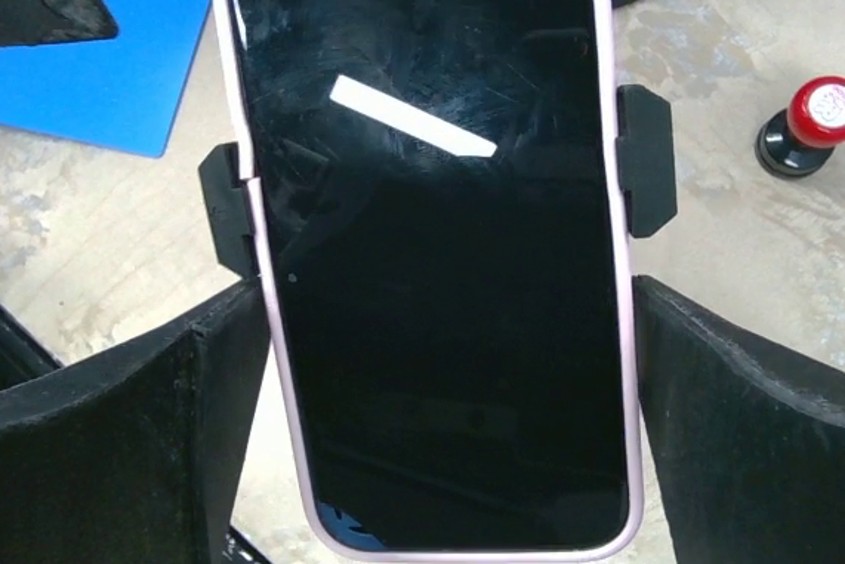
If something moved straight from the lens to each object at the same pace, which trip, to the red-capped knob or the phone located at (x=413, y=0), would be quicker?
the phone

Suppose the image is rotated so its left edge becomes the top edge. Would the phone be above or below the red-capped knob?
above

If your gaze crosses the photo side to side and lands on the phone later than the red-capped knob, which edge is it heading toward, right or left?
left

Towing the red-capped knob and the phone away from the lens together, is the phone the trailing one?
yes

